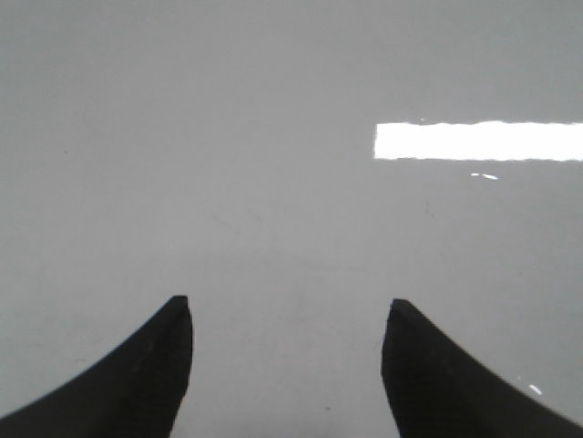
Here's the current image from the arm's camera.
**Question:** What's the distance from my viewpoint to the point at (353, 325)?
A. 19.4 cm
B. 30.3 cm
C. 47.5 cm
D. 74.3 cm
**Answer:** A

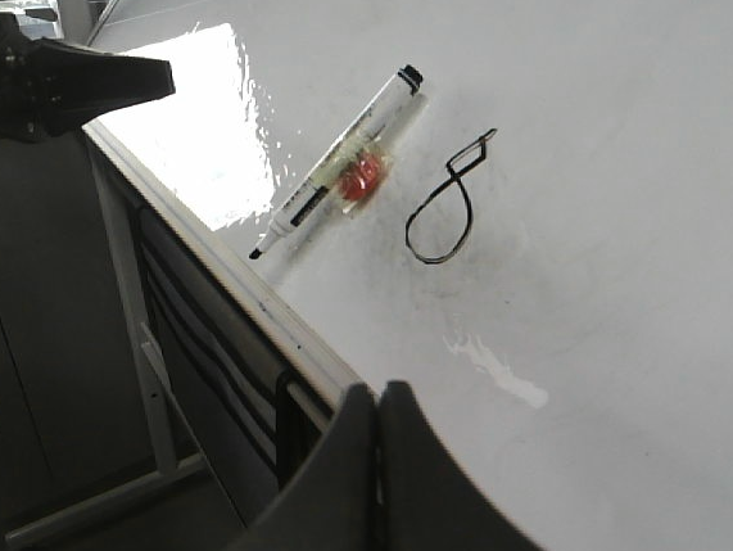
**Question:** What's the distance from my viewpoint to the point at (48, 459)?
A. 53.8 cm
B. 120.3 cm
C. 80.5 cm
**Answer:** B

